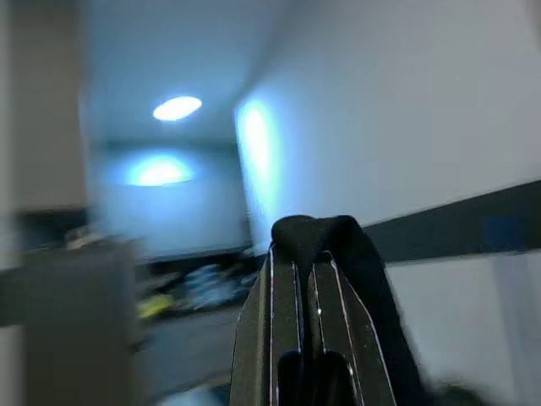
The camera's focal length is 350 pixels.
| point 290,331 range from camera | 72 millimetres |
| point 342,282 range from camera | 83 millimetres |
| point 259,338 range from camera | 72 millimetres |
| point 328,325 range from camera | 72 millimetres |
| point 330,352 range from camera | 68 millimetres |
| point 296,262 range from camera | 90 millimetres |
